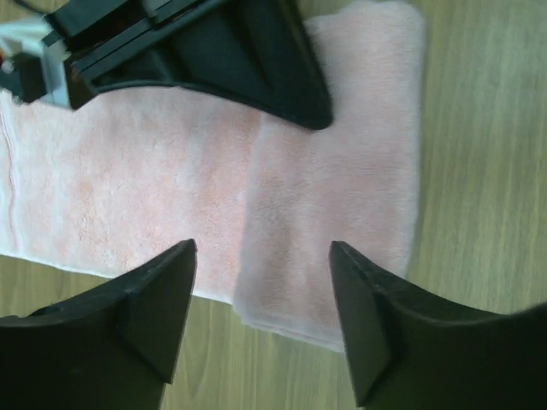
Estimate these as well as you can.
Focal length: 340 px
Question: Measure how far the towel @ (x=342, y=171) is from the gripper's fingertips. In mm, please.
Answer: Roughly 69 millimeters

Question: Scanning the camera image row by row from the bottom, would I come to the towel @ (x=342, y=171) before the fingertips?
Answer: No

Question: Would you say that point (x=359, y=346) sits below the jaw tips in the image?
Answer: Yes

